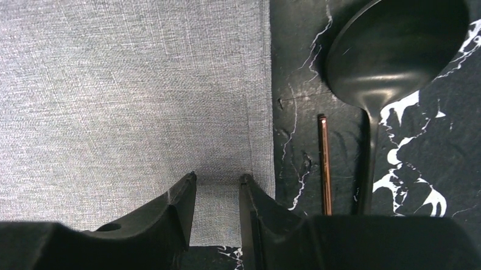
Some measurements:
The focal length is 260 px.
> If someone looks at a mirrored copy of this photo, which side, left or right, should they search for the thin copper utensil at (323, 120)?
left
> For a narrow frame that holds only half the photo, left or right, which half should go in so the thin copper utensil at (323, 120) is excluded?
left
